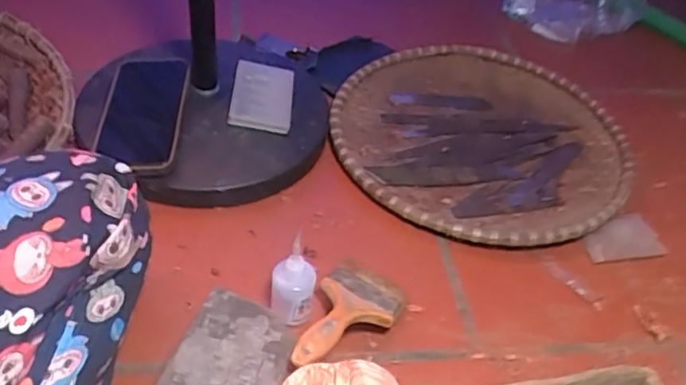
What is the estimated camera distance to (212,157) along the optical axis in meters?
0.61

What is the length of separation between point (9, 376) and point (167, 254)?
0.22 meters

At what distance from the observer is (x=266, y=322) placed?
44.8 cm

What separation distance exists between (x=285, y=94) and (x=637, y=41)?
0.56 metres

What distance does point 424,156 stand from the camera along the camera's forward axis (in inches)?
27.02

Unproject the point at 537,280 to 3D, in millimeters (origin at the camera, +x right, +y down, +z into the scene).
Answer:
(181, 82, 576)

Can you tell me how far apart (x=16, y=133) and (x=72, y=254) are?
30.8 centimetres

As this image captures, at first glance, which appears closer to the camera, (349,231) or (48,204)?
(48,204)

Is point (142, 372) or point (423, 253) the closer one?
point (142, 372)

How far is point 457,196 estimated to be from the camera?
25.70 inches

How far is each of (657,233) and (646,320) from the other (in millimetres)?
117

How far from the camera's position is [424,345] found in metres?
0.53

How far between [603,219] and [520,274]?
0.373 ft

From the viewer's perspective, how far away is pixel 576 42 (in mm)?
891

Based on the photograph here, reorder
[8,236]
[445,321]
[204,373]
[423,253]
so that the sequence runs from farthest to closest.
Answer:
[423,253] > [445,321] > [204,373] > [8,236]

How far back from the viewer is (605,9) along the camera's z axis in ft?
2.92

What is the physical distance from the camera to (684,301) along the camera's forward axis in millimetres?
587

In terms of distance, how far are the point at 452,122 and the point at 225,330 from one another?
408 mm

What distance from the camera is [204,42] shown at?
617 millimetres

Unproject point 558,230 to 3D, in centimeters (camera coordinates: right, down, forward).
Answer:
(20.7, 3.6, 59.8)

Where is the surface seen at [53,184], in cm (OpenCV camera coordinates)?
(-18.9, -0.5, 40.6)

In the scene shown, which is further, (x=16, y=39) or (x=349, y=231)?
(x=16, y=39)

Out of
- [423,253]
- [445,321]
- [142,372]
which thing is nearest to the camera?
[142,372]
